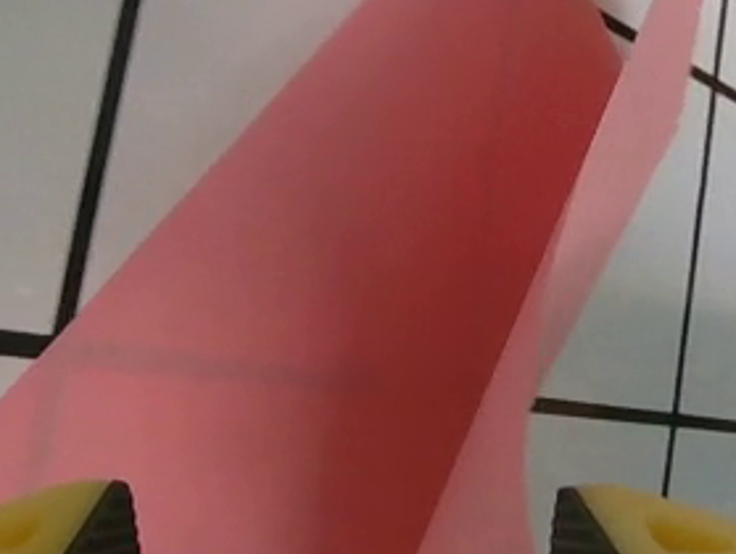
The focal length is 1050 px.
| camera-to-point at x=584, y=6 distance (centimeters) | 26.2 |
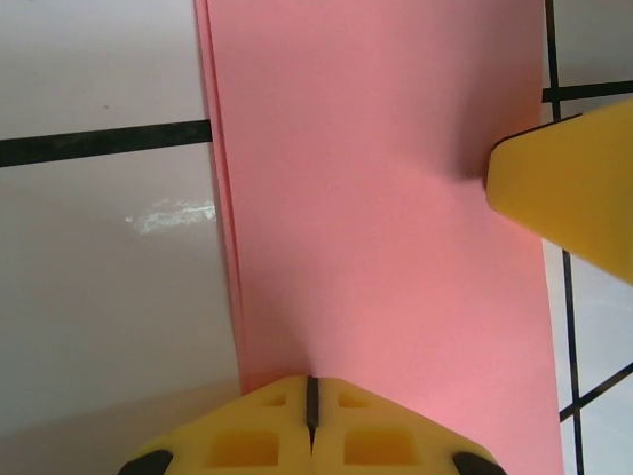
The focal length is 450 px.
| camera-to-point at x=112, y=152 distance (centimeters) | 7.4 |
